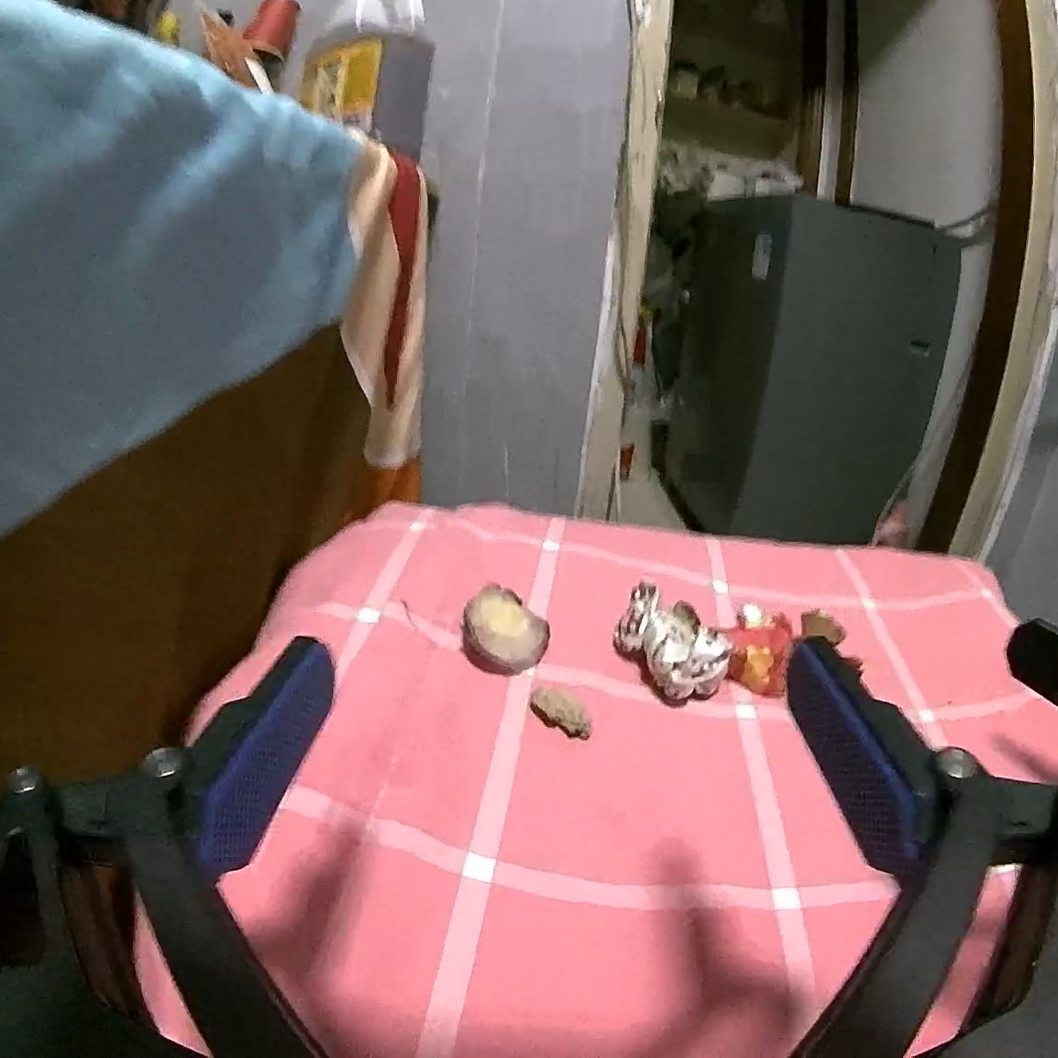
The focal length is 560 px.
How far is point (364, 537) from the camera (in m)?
0.325
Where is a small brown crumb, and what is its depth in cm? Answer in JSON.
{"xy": [562, 710], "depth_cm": 21.6}
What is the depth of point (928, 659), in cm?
27.1
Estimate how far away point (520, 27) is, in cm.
49.1
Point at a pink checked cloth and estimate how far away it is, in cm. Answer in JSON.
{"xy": [553, 830], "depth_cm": 16.9}
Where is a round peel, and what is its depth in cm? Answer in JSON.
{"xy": [504, 628], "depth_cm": 24.0}
